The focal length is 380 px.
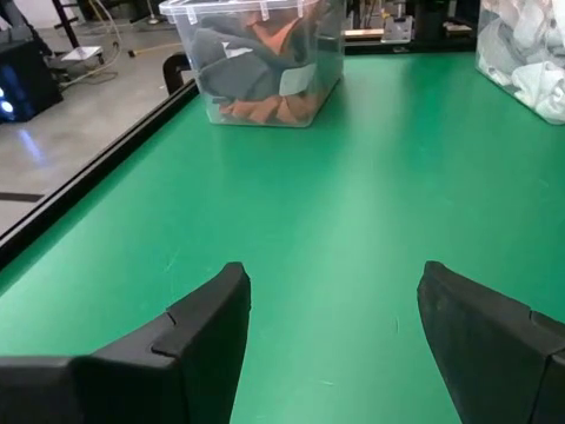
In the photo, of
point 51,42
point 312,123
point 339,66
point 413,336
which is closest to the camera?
point 413,336

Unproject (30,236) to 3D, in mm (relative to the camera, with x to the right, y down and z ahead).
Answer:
(-243, 23, 374)

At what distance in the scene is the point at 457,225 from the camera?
0.313 meters

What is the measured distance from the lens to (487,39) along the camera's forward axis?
53.0cm

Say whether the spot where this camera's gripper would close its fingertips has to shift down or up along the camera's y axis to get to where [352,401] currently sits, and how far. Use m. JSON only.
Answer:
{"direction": "down", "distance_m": 0.089}

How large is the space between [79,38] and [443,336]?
6.165m

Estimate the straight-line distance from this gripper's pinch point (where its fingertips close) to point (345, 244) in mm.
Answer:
211

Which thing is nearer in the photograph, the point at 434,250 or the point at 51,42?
the point at 434,250

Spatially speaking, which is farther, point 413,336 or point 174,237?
point 174,237

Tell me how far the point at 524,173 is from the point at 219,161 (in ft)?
1.058

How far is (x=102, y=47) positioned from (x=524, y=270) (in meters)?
5.516

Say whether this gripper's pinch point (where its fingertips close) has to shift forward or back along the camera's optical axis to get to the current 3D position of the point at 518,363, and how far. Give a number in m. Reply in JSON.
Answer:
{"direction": "back", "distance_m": 0.047}

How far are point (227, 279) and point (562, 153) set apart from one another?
0.415 metres

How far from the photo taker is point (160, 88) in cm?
350.6

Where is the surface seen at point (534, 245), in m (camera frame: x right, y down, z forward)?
(0.195, 0.026, 0.284)

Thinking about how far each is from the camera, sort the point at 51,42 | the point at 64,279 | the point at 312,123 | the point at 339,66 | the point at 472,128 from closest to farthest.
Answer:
the point at 64,279, the point at 472,128, the point at 312,123, the point at 339,66, the point at 51,42

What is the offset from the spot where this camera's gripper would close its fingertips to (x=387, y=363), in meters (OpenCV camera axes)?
(0.050, 0.072, 0.120)

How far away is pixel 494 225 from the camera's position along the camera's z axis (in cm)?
30.7

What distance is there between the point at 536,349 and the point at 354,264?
0.240 m

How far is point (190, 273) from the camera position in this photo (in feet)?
1.030

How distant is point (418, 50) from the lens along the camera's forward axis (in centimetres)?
67.4

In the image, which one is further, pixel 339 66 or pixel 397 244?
pixel 339 66

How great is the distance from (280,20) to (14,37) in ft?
12.770

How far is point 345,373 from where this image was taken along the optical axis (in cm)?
22.9

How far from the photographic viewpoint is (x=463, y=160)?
0.388 m

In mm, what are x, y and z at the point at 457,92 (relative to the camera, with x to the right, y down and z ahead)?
(244, -166, 520)

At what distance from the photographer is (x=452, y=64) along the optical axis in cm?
60.7
